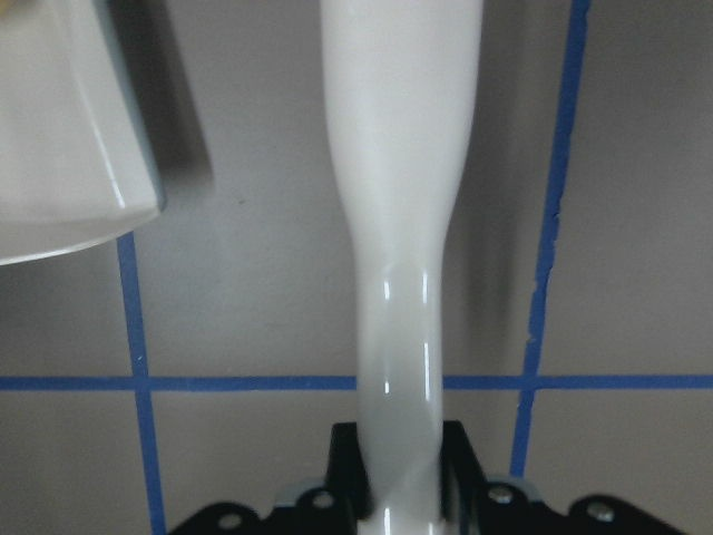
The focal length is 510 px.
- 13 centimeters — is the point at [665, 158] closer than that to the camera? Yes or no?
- No
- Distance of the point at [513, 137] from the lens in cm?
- 27.6 centimeters
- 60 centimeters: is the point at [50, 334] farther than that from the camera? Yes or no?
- No
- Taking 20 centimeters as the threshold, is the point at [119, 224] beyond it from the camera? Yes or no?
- Yes
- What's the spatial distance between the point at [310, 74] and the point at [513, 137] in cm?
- 11.2 centimeters
